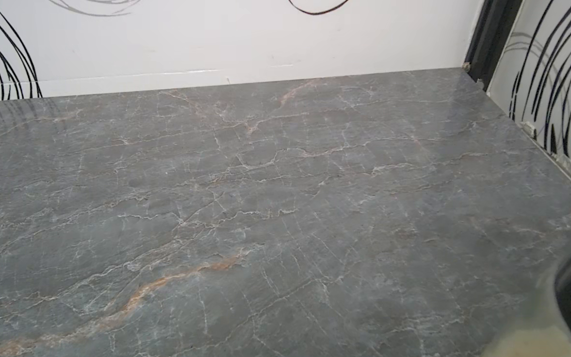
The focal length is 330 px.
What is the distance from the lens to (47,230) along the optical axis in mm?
262

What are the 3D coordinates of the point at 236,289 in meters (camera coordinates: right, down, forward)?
(-0.034, 0.071, 0.217)

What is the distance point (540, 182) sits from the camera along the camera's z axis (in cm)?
28.1

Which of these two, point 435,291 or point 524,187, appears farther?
point 524,187

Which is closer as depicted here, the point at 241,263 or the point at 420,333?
the point at 420,333

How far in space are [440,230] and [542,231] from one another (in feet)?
0.234

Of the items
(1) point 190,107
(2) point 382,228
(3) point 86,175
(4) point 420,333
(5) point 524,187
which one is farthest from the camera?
(1) point 190,107

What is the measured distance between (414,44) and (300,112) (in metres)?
0.195

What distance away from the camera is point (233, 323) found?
20.0 cm

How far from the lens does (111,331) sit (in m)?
0.198

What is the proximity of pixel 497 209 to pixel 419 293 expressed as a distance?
10.4cm

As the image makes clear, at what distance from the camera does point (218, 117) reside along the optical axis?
14.90 inches

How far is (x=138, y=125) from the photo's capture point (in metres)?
0.372

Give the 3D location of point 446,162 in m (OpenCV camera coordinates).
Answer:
(0.146, -0.013, 0.305)

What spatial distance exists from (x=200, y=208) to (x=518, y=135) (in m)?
0.311

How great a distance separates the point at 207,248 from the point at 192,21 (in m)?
0.306

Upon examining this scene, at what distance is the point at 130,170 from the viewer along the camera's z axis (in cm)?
31.4

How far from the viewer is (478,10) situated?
16.94 inches

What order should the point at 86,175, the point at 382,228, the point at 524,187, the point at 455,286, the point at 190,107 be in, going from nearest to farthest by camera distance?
the point at 455,286 < the point at 382,228 < the point at 524,187 < the point at 86,175 < the point at 190,107

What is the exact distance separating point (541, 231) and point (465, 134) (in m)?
0.118

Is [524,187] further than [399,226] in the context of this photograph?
Yes

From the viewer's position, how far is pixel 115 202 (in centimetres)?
28.2

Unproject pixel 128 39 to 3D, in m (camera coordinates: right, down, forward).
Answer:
(-0.210, -0.172, 0.435)
